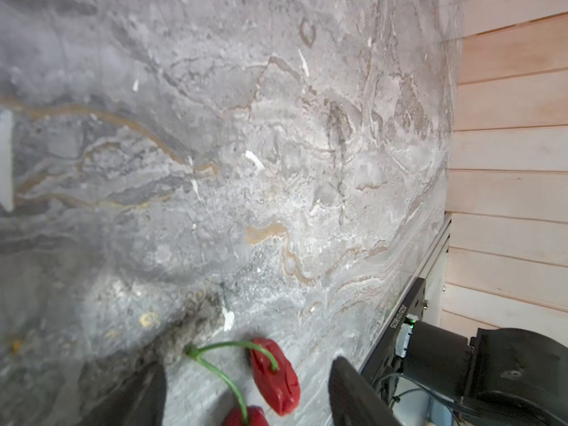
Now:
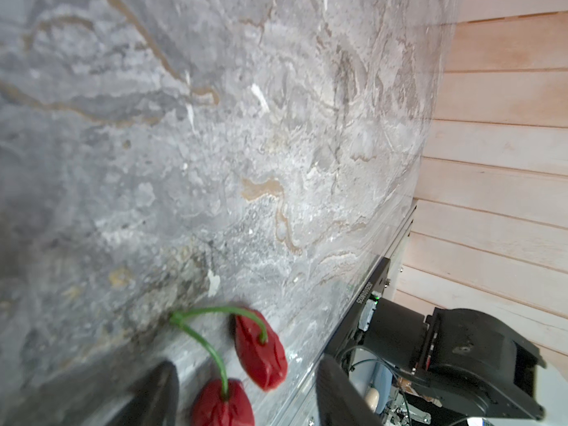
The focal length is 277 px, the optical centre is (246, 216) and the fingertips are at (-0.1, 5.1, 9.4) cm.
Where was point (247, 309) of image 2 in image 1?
[259, 341]
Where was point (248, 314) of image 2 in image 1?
[254, 346]
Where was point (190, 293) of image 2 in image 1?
[208, 328]
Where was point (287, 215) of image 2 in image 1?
[294, 250]
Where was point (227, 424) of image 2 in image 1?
out of view
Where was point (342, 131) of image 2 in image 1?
[342, 168]
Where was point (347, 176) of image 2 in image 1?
[355, 205]
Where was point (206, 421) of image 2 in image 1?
out of view
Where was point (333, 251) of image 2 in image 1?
[351, 278]
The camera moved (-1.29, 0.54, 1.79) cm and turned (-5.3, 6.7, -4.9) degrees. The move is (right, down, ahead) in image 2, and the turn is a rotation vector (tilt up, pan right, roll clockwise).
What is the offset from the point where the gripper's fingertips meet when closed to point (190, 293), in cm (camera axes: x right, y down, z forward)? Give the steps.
Same point in image 1: (208, 328)
Lens distortion: small
Corrected for the turn = (208, 328) rotated by (5.3, -6.7, 4.9) degrees = (168, 297)
Parallax in x = 168 - 190 = -22 px
Pixels from centre = 168 - 246 = -78 px
Depth = (focal length * move right - pixels from centre * move ahead) / parallax = (277 * (-1.29) - (-78) * 1.79) / (-22) = (-357.33 - (-139.62)) / (-22) = -217.71 / (-22) = 9.9 cm
Right of the camera = (x - centre x) * depth / focal length = (190 - 246) * 9.9 / 277 = -2.0 cm
Down from the camera = (y - centre y) * depth / focal length = (293 - 216) * 9.9 / 277 = 2.8 cm
Offset = (right, down, depth) - fingertips = (-2.0, 2.8, 9.9) - (-0.1, 5.1, 9.4) = (-1.9, -2.3, 0.5) cm
Between the fingers? no
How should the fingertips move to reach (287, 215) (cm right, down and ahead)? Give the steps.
Same point in image 1: (294, 250)
Lens distortion: small
Corrected for the turn = (294, 250) rotated by (5.3, -6.7, 4.9) degrees = (259, 226)
Parallax in x = 259 - 287 = -28 px
Pixels from centre = 259 - 246 = 13 px
Depth = (focal length * move right - pixels from centre * move ahead) / parallax = (277 * (-1.29) - 13 * 1.79) / (-28) = (-357.33 - 23.27) / (-28) = -380.6 / (-28) = 13.6 cm
Right of the camera = (x - centre x) * depth / focal length = (287 - 246) * 13.6 / 277 = 2.0 cm
Down from the camera = (y - centre y) * depth / focal length = (215 - 216) * 13.6 / 277 = 0.0 cm
Offset = (right, down, depth) - fingertips = (2.0, 0.0, 13.6) - (-0.1, 5.1, 9.4) = (2.1, -5.1, 4.2) cm
Between the fingers? no
